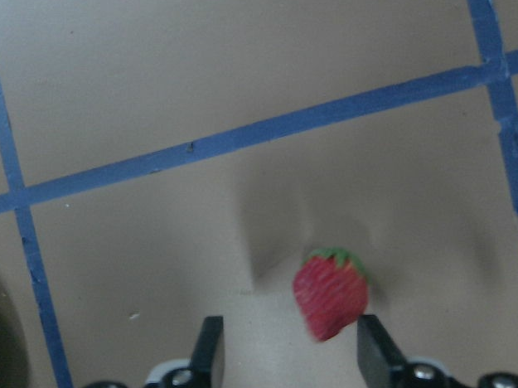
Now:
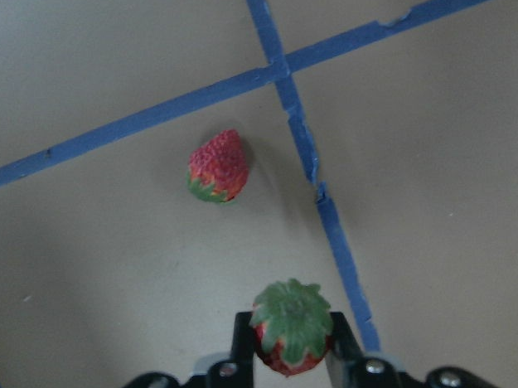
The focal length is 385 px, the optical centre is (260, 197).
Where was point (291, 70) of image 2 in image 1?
[511, 72]
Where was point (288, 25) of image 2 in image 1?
[513, 17]
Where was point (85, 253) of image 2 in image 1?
[215, 269]
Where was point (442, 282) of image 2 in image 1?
out of view
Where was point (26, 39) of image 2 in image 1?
[188, 15]
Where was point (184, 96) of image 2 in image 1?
[368, 93]
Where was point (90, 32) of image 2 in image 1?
[264, 12]
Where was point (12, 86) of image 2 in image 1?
[163, 67]
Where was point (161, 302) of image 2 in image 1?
[299, 341]
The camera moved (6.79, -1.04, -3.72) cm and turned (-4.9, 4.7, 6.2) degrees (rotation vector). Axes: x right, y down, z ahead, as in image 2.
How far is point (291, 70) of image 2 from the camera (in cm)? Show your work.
In image 1: (511, 72)
Lens distortion: small
Corrected for the turn = (511, 72) rotated by (4.9, -4.7, -6.2) degrees = (460, 17)
Parallax in x = 460 − 291 = 169 px
Pixels from centre = 460 − 260 = 200 px
Depth = (focal length × move right − pixels from centre × move ahead) / parallax = (385 × 6.79 − 200 × (-3.72)) / 169 = (2614.15 − (-744)) / 169 = 3358.15 / 169 = 19.9 cm
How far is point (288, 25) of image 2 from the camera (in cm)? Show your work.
In image 1: (513, 17)
Lens distortion: small
Corrected for the turn = (513, 17) rotated by (4.9, -4.7, -6.2) degrees = (458, -40)
Parallax in x = 458 − 288 = 170 px
Pixels from centre = 458 − 260 = 198 px
Depth = (focal length × move right − pixels from centre × move ahead) / parallax = (385 × 6.79 − 198 × (-3.72)) / 170 = (2614.15 − (-736.56)) / 170 = 3350.71 / 170 = 19.7 cm
